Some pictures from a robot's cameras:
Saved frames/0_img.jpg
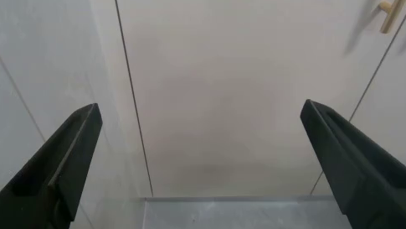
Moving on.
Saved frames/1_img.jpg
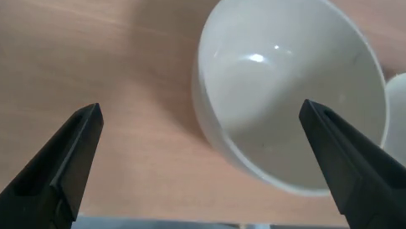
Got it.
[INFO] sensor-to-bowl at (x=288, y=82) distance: 24.3cm
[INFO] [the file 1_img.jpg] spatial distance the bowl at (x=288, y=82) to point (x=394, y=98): 15.3cm
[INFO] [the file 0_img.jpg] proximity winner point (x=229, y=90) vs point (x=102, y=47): point (x=102, y=47)
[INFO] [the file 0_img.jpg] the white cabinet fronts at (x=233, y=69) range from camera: 42.2cm
